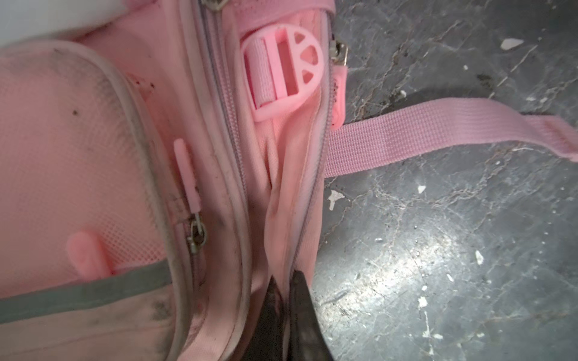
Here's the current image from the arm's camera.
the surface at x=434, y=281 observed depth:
110 mm
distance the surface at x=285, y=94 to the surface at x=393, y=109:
60 mm
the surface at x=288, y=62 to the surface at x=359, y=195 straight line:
73 mm
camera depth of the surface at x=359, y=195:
112 mm
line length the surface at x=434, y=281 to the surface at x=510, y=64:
109 mm
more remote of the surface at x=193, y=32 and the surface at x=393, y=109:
the surface at x=393, y=109
